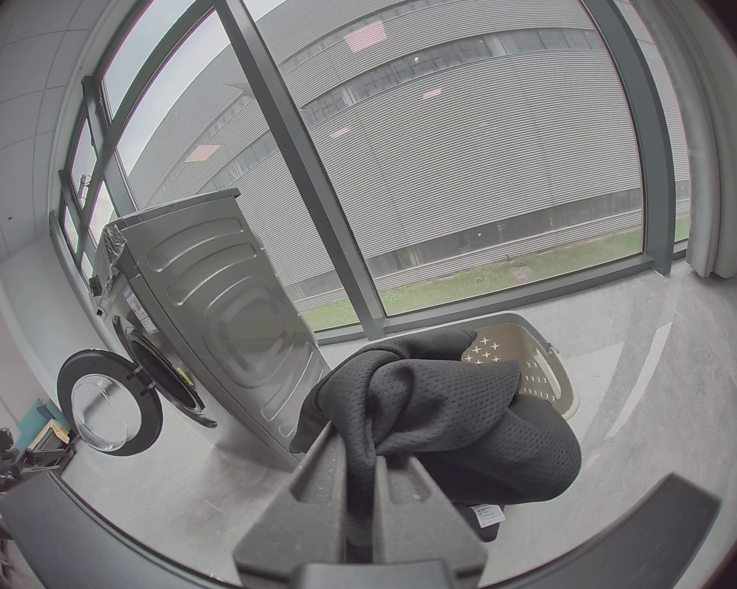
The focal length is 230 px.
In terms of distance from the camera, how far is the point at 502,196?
2.639 ft

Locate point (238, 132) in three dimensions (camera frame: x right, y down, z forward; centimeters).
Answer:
(-59.1, -76.1, 81.2)

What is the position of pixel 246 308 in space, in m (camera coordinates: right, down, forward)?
(-0.326, 0.037, 0.551)

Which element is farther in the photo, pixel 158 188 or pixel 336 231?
pixel 158 188

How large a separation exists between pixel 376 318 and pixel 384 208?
0.50 meters

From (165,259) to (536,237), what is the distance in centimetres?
126.7

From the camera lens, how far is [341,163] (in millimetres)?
871

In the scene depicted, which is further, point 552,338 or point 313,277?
point 313,277

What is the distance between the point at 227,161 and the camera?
0.90 m

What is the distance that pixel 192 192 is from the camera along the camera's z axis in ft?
3.31

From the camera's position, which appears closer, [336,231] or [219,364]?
[219,364]

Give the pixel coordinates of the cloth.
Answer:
[450, 408]

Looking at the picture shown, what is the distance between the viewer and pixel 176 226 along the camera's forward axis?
400mm

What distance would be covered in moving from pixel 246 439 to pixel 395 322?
0.82 metres

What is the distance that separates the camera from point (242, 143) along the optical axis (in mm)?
840

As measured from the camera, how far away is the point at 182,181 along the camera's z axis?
98.5cm

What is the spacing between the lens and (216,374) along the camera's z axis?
16.68 inches

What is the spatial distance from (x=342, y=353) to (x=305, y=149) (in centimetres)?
96.4
